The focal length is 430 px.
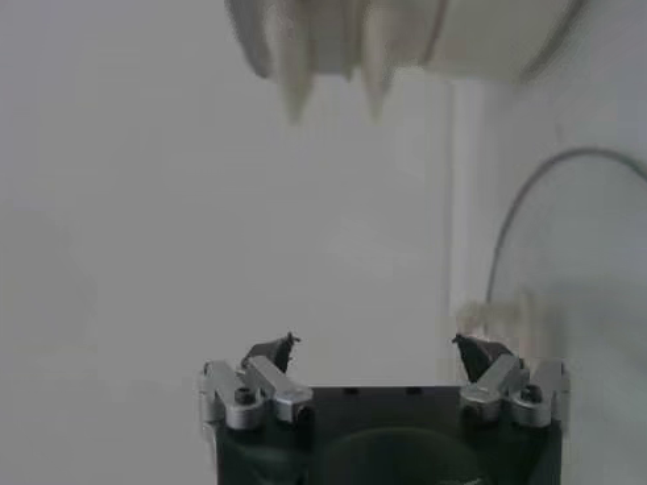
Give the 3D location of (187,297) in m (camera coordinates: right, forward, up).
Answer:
(-0.183, 0.602, -0.074)

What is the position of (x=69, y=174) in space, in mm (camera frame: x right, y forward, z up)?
(-342, 607, 91)

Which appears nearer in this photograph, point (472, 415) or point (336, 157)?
point (472, 415)

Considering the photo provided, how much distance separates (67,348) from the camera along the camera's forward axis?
597 mm

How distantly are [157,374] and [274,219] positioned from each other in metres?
0.262

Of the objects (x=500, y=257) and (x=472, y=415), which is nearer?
(x=472, y=415)

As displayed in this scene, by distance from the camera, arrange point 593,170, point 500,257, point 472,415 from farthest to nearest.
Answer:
point 500,257
point 593,170
point 472,415

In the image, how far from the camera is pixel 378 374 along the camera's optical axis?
1.974ft

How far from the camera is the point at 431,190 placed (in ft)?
1.968

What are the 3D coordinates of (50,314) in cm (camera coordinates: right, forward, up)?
(-36.2, 59.9, -9.6)

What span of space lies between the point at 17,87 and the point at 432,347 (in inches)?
26.27

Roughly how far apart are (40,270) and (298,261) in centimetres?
34.4

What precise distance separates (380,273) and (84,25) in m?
0.534

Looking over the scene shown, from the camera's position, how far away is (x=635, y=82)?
0.191 meters

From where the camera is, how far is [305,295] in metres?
0.606

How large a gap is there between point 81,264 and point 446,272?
48.3 centimetres

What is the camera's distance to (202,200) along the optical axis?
60.7 cm

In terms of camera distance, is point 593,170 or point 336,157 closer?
point 593,170

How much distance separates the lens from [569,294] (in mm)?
245

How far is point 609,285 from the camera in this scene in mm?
208

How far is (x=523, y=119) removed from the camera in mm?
315

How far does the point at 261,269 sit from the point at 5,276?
0.336 meters

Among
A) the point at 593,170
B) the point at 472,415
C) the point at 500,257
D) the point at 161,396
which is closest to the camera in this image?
the point at 472,415
